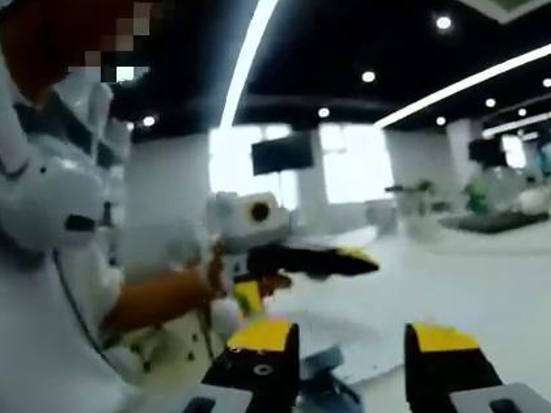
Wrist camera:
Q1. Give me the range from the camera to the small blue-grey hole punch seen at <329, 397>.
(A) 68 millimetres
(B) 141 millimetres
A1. B

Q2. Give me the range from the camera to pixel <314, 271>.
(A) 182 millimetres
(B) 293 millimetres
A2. B

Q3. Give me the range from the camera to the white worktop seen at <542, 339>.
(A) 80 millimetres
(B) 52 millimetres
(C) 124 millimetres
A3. C

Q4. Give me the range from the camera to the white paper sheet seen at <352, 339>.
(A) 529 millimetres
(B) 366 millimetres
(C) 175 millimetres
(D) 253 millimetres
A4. D

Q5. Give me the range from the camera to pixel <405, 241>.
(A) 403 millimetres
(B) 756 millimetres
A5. B

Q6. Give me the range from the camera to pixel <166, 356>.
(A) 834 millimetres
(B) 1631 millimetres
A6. B

